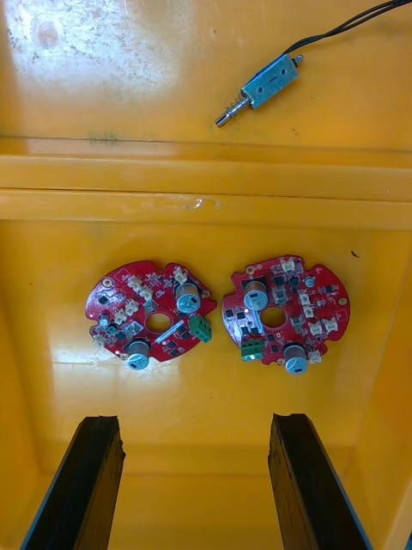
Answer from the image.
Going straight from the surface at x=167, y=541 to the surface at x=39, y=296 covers 240mm.
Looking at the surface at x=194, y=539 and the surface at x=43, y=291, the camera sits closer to the surface at x=43, y=291.
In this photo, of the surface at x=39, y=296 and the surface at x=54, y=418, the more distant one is the surface at x=54, y=418.
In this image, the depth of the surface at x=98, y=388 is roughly 289mm.
